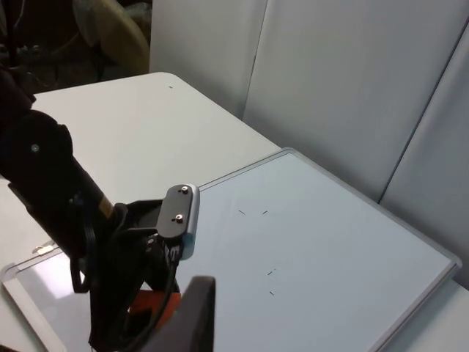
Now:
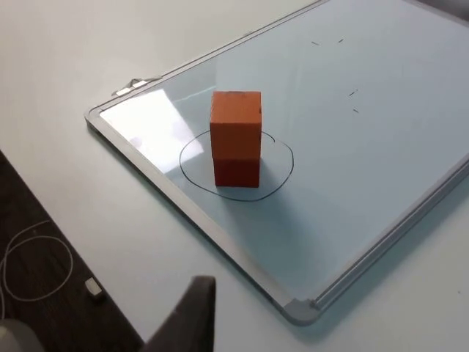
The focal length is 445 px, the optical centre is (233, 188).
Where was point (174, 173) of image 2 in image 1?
out of view
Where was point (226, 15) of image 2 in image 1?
[163, 168]
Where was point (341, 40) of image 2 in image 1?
[265, 211]
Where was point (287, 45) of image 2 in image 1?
[216, 211]
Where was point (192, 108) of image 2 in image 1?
hidden
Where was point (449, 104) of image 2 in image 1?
[355, 294]
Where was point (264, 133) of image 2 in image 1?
hidden
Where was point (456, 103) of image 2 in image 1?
[361, 293]
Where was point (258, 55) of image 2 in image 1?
hidden
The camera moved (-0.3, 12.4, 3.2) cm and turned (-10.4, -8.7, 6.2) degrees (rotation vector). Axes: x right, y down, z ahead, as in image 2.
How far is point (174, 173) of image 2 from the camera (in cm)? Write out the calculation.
Same point in image 1: out of view, so can't triangulate
Estimated depth ≈ 52.2 cm
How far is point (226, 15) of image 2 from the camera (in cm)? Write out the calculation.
Same point in image 1: (163, 168)
Lens distortion: small
With the camera's turn undone = (163, 168) rotated by (10.4, 8.7, -6.2) degrees = (224, 90)
Disparity in y = 90 - 15 = 75 px
Pixels from centre = 90 - 188 = -98 px
Depth = (focal length * move down - pixels from centre * move ahead) / disparity = (445 * 12.4 - (-98) * 3.2) / 75 = (5518 - (-313.6)) / 75 = 5831.6 / 75 = 77.8 cm
